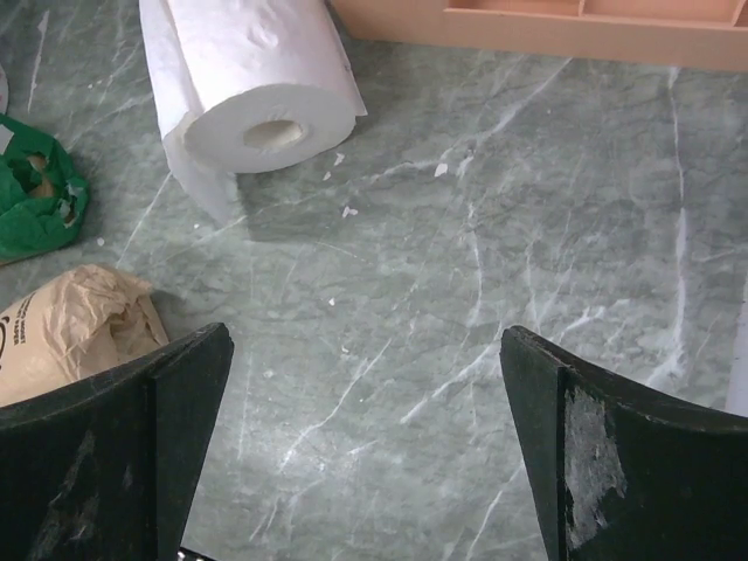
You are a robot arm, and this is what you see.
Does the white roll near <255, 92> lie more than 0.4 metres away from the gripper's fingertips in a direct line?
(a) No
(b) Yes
a
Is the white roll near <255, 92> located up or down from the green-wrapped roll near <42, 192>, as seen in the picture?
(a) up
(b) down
a
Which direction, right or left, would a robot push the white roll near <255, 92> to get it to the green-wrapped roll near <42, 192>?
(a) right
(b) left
b
